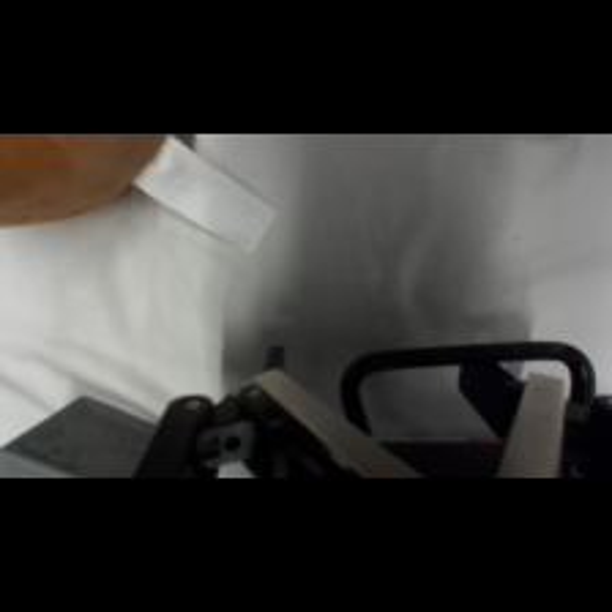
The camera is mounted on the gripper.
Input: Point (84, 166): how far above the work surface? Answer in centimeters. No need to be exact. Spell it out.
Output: five centimetres
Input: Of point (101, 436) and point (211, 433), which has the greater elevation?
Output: point (211, 433)
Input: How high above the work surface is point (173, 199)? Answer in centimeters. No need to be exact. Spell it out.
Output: two centimetres
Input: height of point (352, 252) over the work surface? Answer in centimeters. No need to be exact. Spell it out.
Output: zero centimetres
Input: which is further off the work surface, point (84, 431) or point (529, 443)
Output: point (529, 443)
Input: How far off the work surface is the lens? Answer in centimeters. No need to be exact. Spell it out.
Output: seventeen centimetres
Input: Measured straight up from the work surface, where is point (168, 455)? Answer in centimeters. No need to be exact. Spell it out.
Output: ten centimetres
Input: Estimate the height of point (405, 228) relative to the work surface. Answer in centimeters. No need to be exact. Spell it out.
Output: zero centimetres
